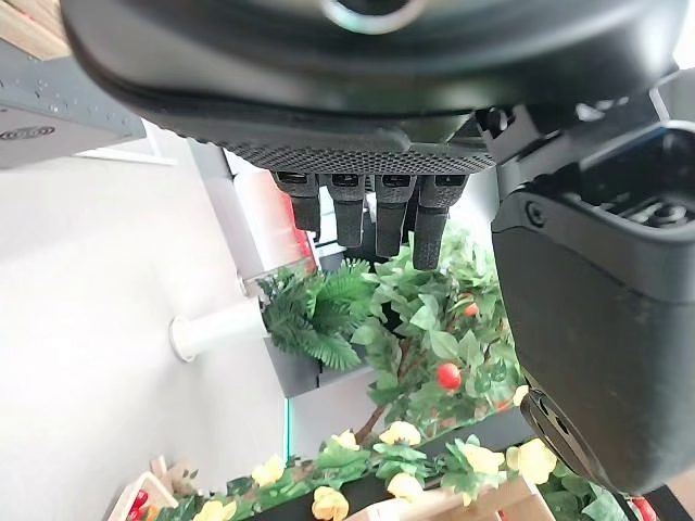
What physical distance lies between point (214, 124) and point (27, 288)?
1253 millimetres

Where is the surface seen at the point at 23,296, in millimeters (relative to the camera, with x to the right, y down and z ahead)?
(-931, 69, 895)

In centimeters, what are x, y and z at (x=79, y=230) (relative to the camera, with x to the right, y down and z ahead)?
(-101.6, -14.8, 118.3)

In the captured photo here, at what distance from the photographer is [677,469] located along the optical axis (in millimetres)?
75

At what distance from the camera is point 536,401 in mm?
104

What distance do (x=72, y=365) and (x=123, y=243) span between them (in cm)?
60.3

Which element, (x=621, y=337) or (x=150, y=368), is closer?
(x=621, y=337)

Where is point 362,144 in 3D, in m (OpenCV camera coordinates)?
(0.000, -0.023, 0.060)

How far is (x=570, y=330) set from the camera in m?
0.073

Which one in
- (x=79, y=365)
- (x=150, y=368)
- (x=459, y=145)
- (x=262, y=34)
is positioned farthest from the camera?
(x=150, y=368)

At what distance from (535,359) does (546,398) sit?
0.048 feet

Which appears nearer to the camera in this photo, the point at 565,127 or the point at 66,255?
the point at 565,127

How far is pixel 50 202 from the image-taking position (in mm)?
1079

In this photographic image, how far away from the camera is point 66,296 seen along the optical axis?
3.432ft

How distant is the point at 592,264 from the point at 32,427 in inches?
48.08

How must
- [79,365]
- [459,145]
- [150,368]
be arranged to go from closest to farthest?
[459,145] → [79,365] → [150,368]

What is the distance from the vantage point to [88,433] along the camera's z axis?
977 millimetres

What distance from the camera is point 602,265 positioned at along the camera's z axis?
0.191 feet

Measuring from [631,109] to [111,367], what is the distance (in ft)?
4.849

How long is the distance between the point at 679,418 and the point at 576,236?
0.045m

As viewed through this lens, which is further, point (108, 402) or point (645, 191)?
point (108, 402)

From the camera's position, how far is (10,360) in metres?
0.812

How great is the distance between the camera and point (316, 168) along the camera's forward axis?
0.091 m
